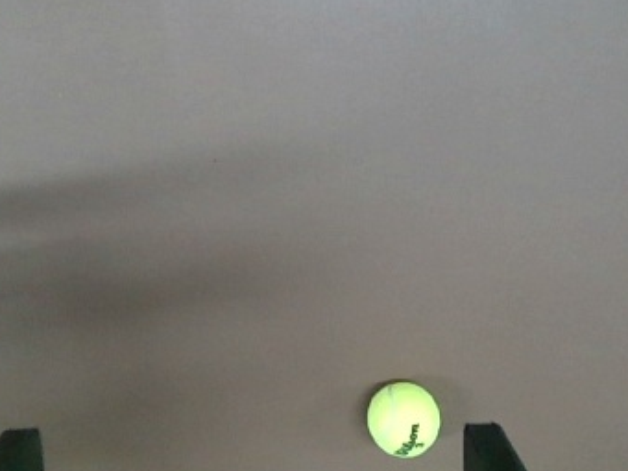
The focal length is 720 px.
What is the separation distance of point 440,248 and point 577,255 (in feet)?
0.425

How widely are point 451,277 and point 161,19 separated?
35.9 cm

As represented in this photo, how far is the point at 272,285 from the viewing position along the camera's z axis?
69.1 cm

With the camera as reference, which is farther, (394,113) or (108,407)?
(108,407)

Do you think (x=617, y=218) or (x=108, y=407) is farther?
(x=108, y=407)

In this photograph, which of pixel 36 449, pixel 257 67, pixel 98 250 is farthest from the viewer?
pixel 98 250

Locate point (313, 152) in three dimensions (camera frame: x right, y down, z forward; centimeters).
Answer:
(-0.1, -7.7, 65.4)

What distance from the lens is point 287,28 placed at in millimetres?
622

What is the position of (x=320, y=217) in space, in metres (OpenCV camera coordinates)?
(0.006, -0.018, 0.671)

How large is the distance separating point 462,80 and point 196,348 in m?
0.360

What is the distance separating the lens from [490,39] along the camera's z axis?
2.050ft

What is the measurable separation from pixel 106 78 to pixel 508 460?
575 mm

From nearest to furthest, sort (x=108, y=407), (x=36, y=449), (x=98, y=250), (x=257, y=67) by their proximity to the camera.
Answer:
(x=36, y=449) < (x=257, y=67) < (x=98, y=250) < (x=108, y=407)

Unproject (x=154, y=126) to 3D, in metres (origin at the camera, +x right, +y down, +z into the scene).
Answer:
(-0.147, -0.100, 0.647)

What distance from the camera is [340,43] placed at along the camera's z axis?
62.6cm

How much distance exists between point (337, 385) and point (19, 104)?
404 millimetres

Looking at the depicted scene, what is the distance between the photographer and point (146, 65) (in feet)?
2.071

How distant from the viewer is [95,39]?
625mm

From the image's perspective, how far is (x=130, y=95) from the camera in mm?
639

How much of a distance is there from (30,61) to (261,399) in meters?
0.391

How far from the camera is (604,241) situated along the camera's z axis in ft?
2.222

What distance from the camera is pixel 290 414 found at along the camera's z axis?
0.730m

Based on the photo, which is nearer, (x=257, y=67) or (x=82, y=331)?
(x=257, y=67)
